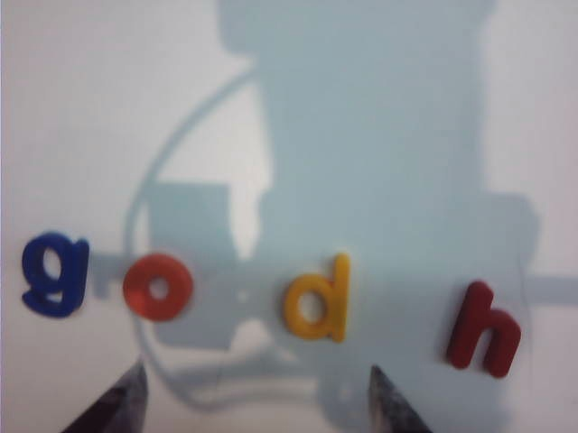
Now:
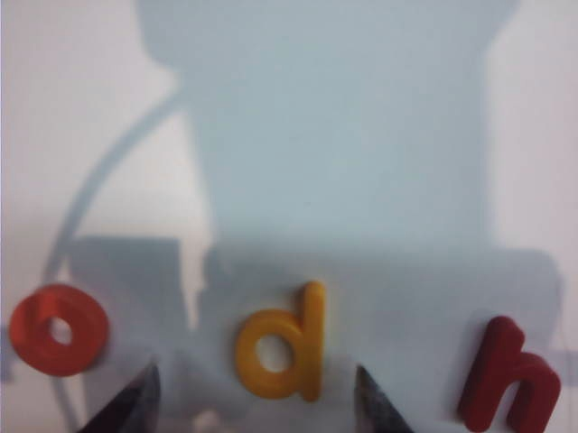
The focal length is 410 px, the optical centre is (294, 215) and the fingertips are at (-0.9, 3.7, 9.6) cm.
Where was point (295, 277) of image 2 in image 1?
[328, 248]
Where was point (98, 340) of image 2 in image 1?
[187, 293]
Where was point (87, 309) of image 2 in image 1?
[180, 271]
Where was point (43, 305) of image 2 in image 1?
[150, 268]
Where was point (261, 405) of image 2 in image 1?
[300, 346]
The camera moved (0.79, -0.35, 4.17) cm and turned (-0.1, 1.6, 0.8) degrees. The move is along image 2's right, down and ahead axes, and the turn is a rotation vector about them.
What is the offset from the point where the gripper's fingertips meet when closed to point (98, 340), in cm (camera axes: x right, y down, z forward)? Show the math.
Match in image 1: (187, 293)
Lens distortion: small
Without the rotation = (187, 293) rotated by (0.1, -1.6, -0.8) degrees = (176, 294)
Parallax in x = 176 - 98 = 78 px
Pixels from centre = 176 - 294 = -118 px
Depth = (focal length * move right - pixels from centre * move ahead) / parallax = (410 * 0.79 - (-118) * 4.17) / 78 = (323.9 - (-492.06)) / 78 = 815.96 / 78 = 10.5 cm
Right of the camera = (x - centre x) * depth / focal length = (98 - 294) * 10.5 / 410 = -5.0 cm
Down from the camera = (y - centre y) * depth / focal length = (340 - 215) * 10.5 / 410 = 3.2 cm
Offset = (right, down, depth) - fingertips = (-5.0, 3.2, 10.5) - (-0.9, 3.7, 9.6) = (-4.1, -0.5, 0.9) cm
Between the fingers? maybe
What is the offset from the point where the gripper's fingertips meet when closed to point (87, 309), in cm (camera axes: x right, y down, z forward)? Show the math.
Match in image 1: (180, 271)
Lens distortion: small
Without the rotation = (180, 271) rotated by (0.1, -1.6, -0.8) degrees = (168, 272)
Parallax in x = 168 - 87 = 81 px
Pixels from centre = 168 - 294 = -126 px
Depth = (focal length * move right - pixels from centre * move ahead) / parallax = (410 * 0.79 - (-126) * 4.17) / 81 = (323.9 - (-525.42)) / 81 = 849.32 / 81 = 10.5 cm
Right of the camera = (x - centre x) * depth / focal length = (87 - 294) * 10.5 / 410 = -5.3 cm
Down from the camera = (y - centre y) * depth / focal length = (309 - 215) * 10.5 / 410 = 2.4 cm
Offset = (right, down, depth) - fingertips = (-5.3, 2.4, 10.5) - (-0.9, 3.7, 9.6) = (-4.4, -1.3, 0.9) cm
Between the fingers? maybe
